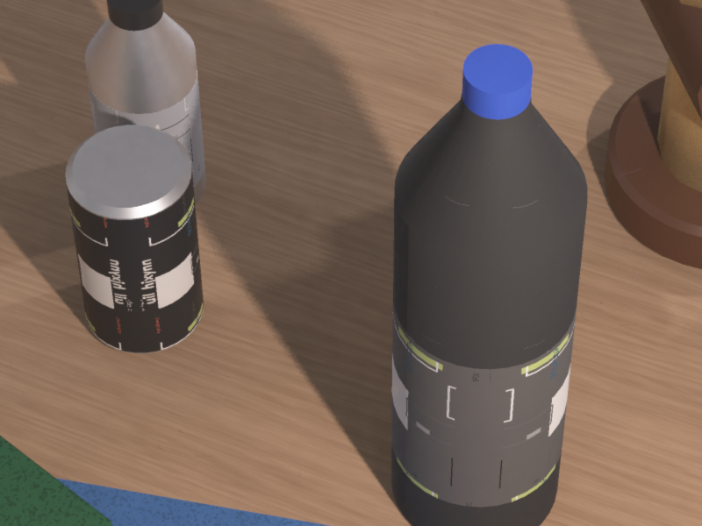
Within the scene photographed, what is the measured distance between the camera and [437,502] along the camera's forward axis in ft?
4.039

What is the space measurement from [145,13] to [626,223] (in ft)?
0.996

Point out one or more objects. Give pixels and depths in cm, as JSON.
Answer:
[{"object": "bottle", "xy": [484, 304], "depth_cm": 109.9}]

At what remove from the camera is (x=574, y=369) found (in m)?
1.332

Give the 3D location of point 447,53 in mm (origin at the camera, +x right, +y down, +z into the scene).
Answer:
(59, -128, 1487)

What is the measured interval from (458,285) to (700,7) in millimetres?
254

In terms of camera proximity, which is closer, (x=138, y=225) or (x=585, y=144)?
(x=138, y=225)

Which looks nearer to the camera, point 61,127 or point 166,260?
point 166,260

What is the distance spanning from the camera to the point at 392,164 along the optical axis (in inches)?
56.26

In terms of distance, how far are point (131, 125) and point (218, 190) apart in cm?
14.2

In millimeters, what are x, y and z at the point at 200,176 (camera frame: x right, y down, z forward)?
(-87, -50, 1402)

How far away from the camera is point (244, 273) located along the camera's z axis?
1.377 metres

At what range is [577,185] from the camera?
1.093m

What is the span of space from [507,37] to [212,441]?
0.349 metres

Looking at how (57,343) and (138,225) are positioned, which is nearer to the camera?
(138,225)

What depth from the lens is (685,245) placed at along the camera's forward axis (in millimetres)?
1361

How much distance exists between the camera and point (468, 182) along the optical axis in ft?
3.492

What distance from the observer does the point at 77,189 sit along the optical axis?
1.256 meters
